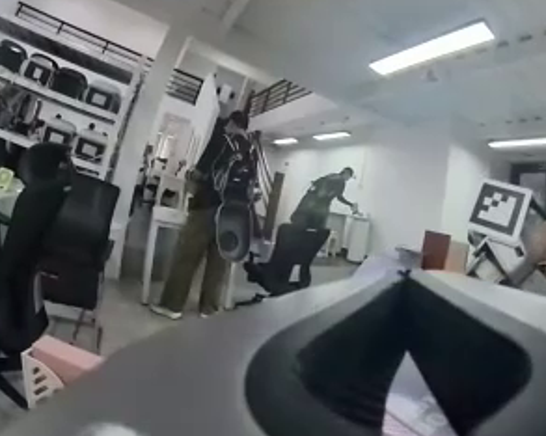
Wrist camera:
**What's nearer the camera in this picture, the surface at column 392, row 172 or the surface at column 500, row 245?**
the surface at column 500, row 245

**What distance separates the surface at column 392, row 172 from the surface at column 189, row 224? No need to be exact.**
3.3 m

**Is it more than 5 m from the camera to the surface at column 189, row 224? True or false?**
false

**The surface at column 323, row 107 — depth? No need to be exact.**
4.4 m

